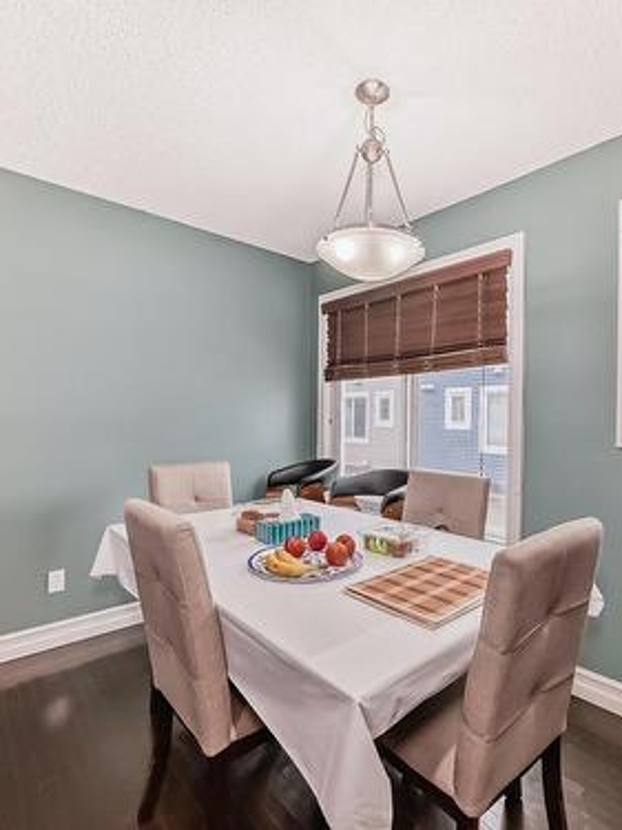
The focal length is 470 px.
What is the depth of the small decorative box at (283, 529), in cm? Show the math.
Edges: (254, 534), (320, 525)
Physical size ≈ 26.0 cm
Size in the image = √((320 − 254)² + (534 − 525)²) = 67 px
Depth = focal length × physical size ÷ size in the image = 470 × 26.0 ÷ 67 = 182.4 cm
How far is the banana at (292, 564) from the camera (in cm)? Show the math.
Edges: (264, 555), (309, 575)
Physical size ≈ 15.4 cm
Size in the image = √((309 − 264)² + (575 − 555)²) = 49 px
Depth = focal length × physical size ÷ size in the image = 470 × 15.4 ÷ 49 = 147.7 cm
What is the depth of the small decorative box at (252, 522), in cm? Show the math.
Edges: (236, 517), (276, 517)
Physical size ≈ 16.9 cm
Size in the image = 276 − 236 = 40 px
Depth = focal length × physical size ÷ size in the image = 470 × 16.9 ÷ 40 = 198.6 cm
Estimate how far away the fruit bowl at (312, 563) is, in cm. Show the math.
Edges: (247, 561), (360, 568)
Physical size ≈ 35.9 cm
Size in the image = √((360 − 247)² + (568 − 561)²) = 113 px
Depth = focal length × physical size ÷ size in the image = 470 × 35.9 ÷ 113 = 149.3 cm
